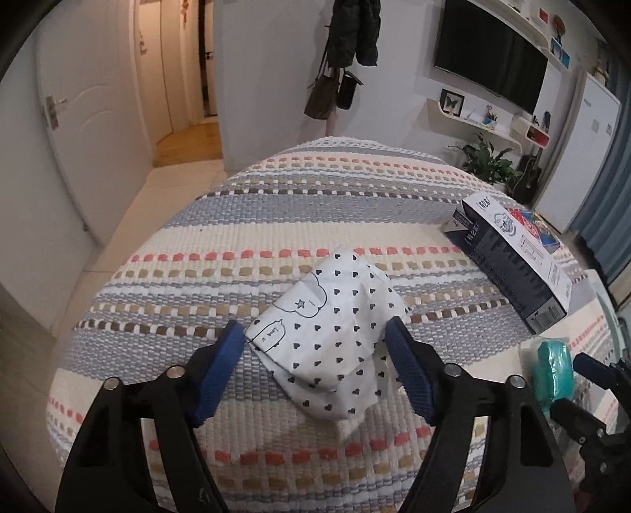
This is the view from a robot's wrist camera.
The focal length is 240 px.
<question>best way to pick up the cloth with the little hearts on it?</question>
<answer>Pinch a raised fold and lift gently</answer>
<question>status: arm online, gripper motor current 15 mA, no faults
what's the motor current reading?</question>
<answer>15 mA</answer>
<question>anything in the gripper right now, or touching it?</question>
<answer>Nothing clearly held; the jaws are open around a heart-print cloth, contact unclear</answer>
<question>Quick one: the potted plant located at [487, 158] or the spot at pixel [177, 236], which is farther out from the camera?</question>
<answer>The potted plant located at [487, 158].</answer>
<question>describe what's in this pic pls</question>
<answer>A wrist-camera view of a table with a striped woven cover, holding a white cloth with dark hearts, a box and a teal item, in a room with a wall-mounted TV, a plant and an open door.</answer>
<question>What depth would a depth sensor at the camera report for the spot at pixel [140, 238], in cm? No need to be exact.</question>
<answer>121cm.</answer>
